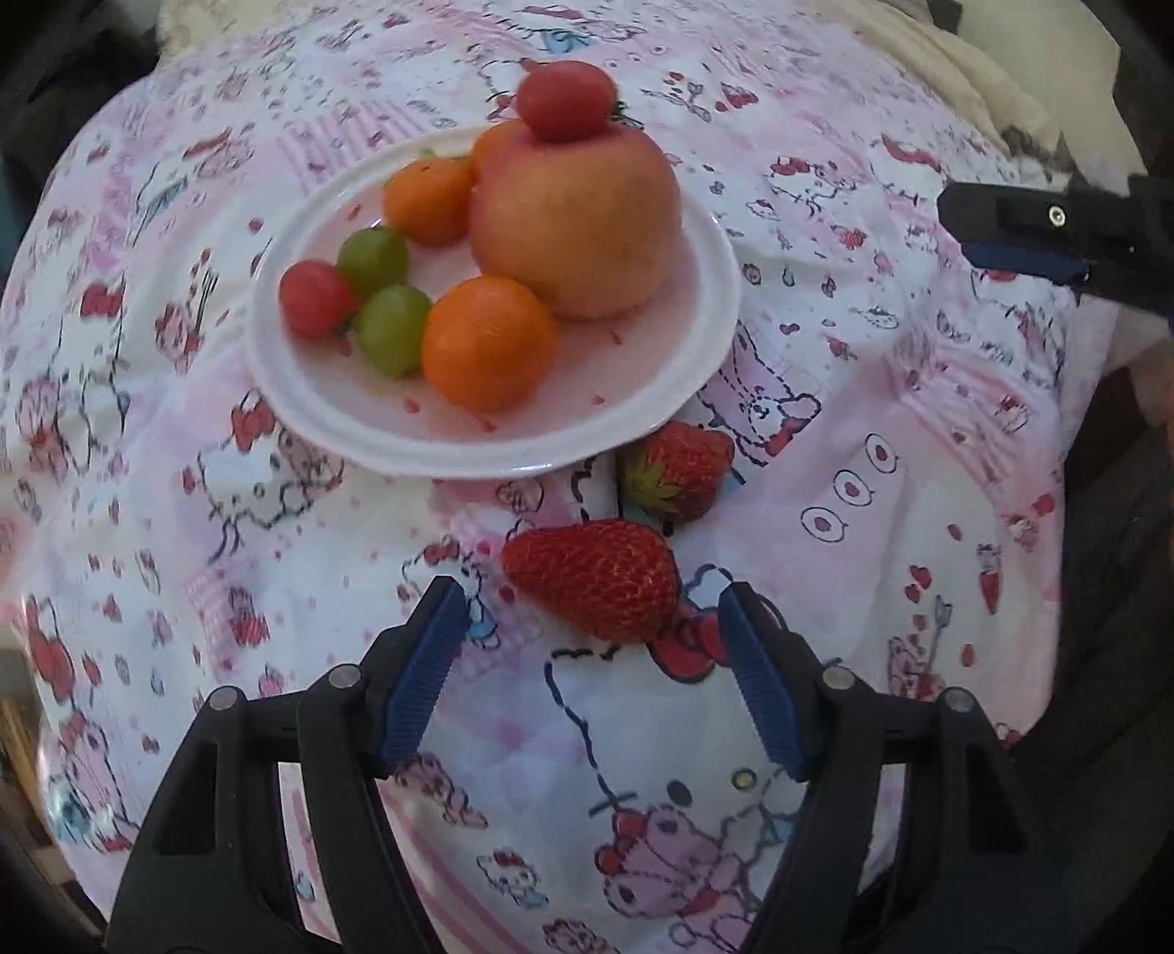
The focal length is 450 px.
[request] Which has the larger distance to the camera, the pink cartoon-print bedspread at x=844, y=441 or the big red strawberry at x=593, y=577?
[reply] pink cartoon-print bedspread
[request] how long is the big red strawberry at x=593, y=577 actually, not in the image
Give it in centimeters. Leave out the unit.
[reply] 4.5
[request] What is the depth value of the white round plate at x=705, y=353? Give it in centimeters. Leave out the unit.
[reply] 14.6
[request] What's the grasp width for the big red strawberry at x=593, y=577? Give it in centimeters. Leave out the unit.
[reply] 3.1
